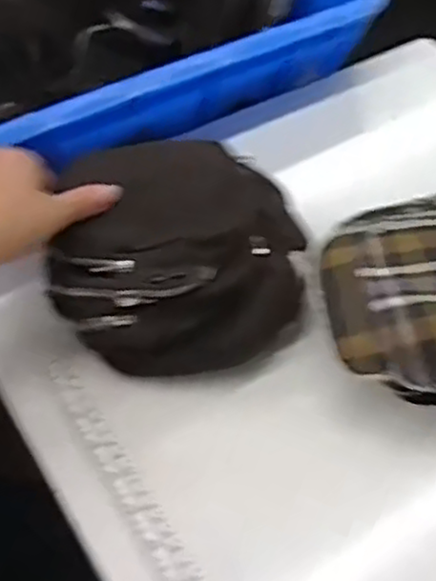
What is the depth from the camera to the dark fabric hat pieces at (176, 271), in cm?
50.9
